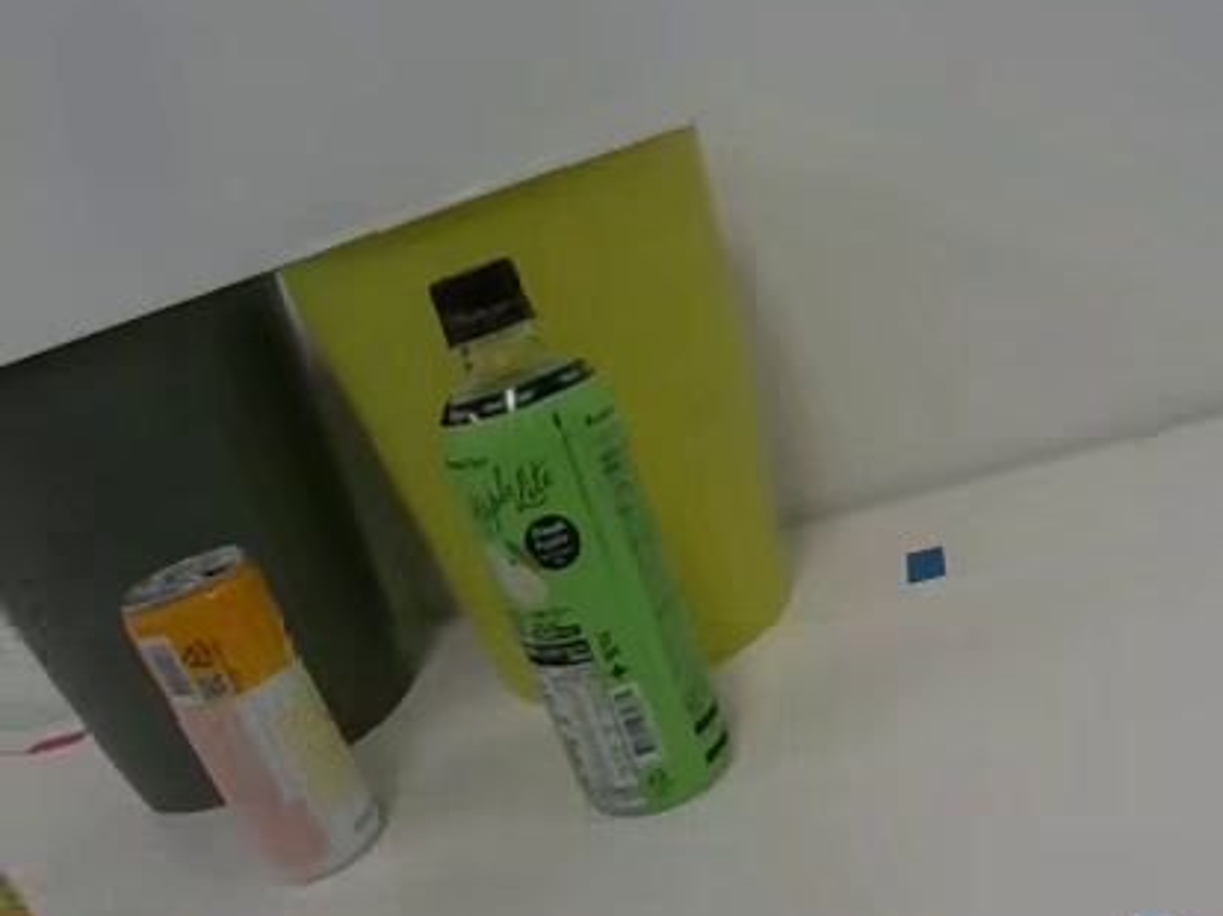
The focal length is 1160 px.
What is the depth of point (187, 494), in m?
0.515
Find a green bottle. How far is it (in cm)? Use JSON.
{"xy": [577, 568], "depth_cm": 40.3}
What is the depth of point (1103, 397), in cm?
64.6
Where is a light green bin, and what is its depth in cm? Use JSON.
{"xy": [657, 288], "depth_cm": 48.0}
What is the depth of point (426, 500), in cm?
52.3
